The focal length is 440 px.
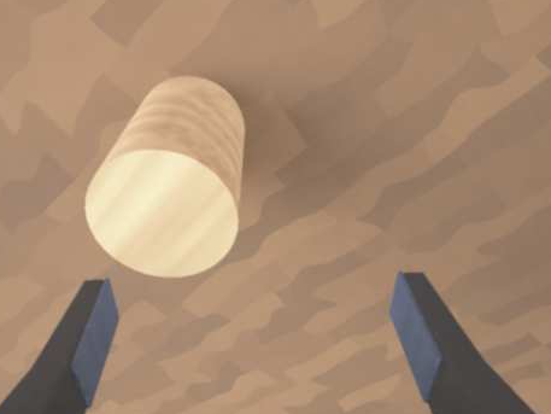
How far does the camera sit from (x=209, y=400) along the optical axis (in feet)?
0.720

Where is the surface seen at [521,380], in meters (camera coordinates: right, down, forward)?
(0.116, 0.083, 0.214)

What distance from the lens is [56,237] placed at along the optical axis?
16.2cm

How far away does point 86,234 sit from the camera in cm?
16.2

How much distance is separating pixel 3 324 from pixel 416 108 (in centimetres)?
19.3

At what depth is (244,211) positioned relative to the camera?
0.158 meters

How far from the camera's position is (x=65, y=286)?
0.575 feet

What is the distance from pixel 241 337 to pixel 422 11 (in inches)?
5.63

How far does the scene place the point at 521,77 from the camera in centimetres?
13.7

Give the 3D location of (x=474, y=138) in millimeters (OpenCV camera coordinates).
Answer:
(63, -22, 146)

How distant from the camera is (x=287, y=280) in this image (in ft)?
0.580

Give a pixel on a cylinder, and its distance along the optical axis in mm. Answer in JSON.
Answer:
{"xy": [171, 181], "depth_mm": 92}

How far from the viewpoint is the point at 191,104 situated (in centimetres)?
11.2
